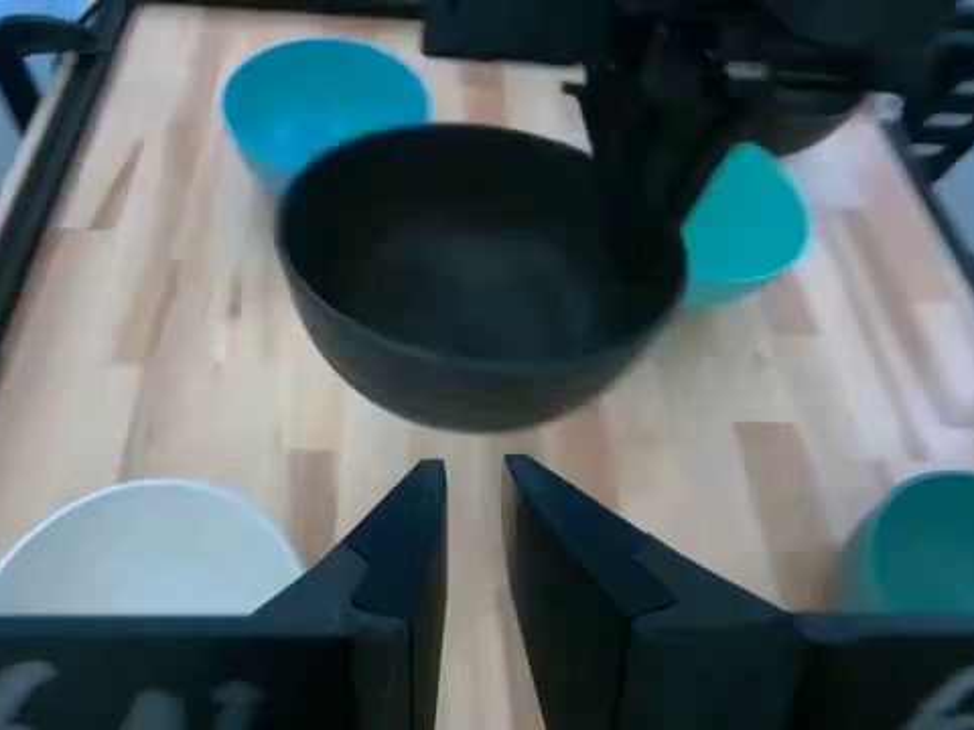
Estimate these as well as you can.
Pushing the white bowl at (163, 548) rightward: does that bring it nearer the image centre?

yes

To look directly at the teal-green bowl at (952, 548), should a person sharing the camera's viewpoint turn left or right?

right

